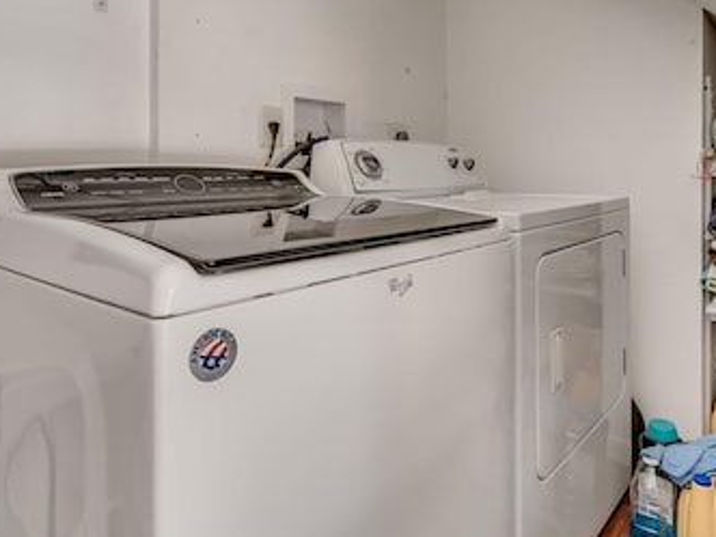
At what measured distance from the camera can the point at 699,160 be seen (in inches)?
80.0

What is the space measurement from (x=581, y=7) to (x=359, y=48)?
1.01 metres

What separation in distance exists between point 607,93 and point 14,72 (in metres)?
2.08

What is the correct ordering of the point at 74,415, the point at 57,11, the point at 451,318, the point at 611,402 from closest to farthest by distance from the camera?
the point at 74,415 → the point at 451,318 → the point at 57,11 → the point at 611,402

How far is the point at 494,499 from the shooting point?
128 cm

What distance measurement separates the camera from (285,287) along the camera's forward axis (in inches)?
30.7

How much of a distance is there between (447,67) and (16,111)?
194 centimetres

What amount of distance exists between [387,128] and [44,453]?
5.71ft

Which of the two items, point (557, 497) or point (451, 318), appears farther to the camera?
point (557, 497)

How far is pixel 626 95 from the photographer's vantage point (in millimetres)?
2176

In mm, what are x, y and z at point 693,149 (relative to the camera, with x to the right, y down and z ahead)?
(1343, -473, 2042)

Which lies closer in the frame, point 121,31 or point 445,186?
point 121,31

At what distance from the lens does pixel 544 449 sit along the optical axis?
1.45m

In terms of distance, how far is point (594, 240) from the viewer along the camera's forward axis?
1679 mm

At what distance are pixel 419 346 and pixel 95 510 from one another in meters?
0.53

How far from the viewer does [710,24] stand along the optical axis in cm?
205

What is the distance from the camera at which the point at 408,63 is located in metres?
2.39

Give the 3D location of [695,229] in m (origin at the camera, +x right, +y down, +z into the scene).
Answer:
(1.37, -0.16, 2.09)

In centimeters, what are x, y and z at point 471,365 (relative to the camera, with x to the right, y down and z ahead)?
(25, 20, 116)

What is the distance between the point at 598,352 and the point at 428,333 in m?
0.99

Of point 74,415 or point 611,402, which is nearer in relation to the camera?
point 74,415

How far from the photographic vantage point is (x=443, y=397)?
108cm

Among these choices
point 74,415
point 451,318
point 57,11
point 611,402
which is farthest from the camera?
point 611,402
